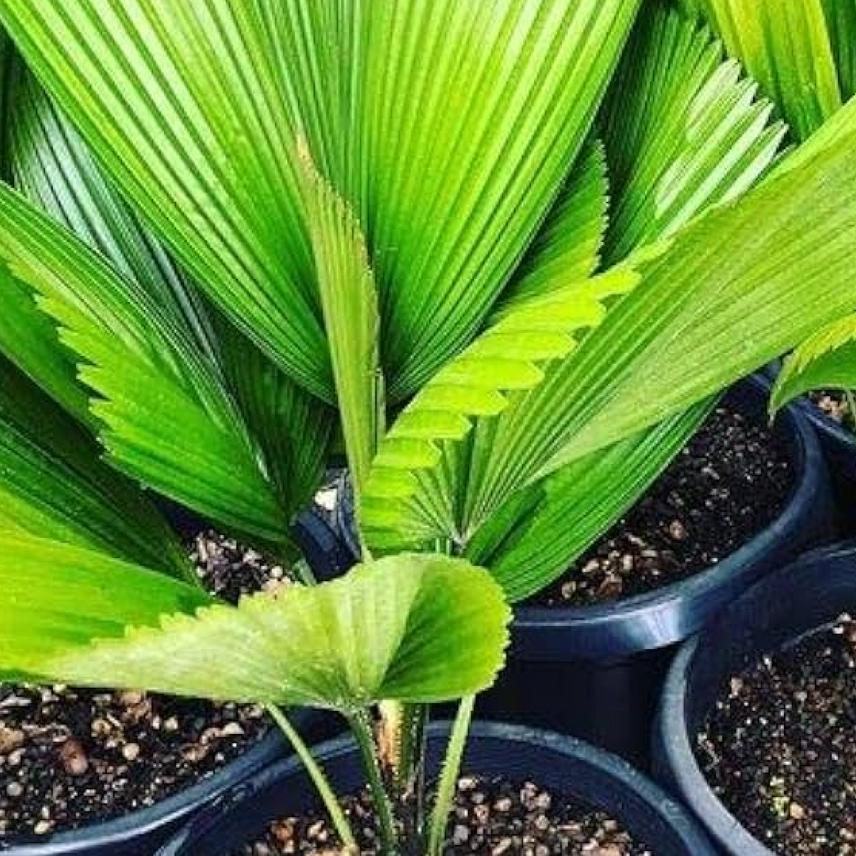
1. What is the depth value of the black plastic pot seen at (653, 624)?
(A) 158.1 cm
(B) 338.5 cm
A
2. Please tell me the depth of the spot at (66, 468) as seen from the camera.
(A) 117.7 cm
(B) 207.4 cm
A
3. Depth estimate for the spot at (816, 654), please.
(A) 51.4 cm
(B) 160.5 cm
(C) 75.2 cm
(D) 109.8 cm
B
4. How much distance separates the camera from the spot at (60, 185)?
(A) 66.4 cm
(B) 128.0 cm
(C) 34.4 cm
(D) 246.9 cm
B
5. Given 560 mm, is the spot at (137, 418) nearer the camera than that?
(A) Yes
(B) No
B
